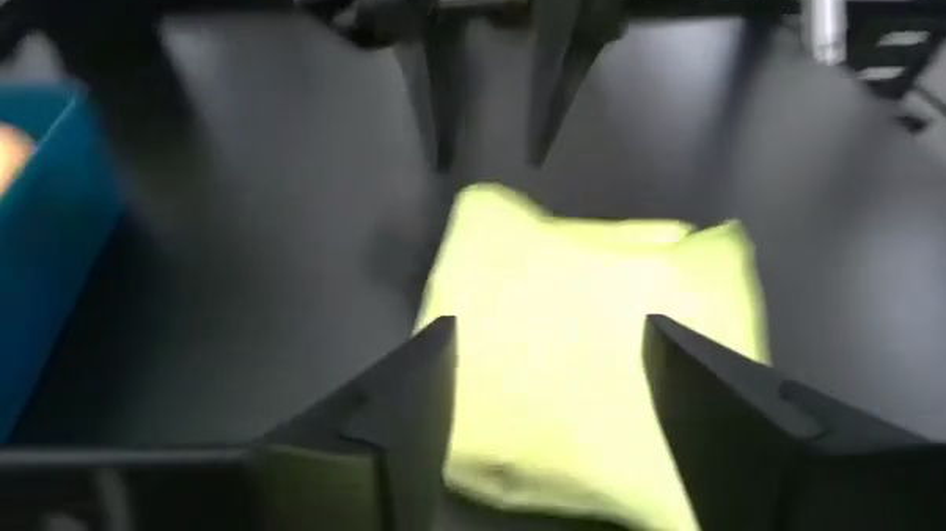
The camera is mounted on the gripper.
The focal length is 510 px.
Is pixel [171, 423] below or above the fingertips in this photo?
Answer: below
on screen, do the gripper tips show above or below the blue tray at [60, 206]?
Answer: below
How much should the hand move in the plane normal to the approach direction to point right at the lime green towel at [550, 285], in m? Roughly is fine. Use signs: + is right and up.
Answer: [0.01, -0.05]
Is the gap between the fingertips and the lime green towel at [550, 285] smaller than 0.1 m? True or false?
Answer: false
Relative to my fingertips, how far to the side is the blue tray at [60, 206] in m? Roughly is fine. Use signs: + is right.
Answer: -0.22
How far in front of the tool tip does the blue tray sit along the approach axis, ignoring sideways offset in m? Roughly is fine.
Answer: 0.13
